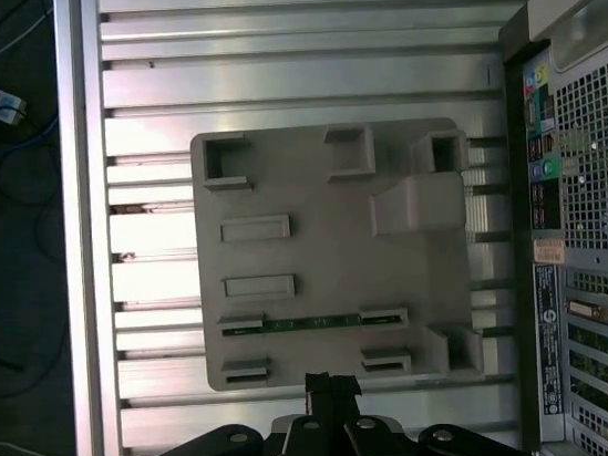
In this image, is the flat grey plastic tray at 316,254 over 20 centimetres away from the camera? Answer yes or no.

yes

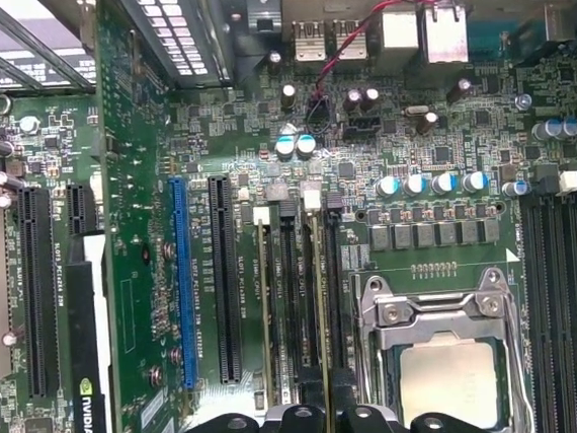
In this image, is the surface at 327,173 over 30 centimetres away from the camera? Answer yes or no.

no

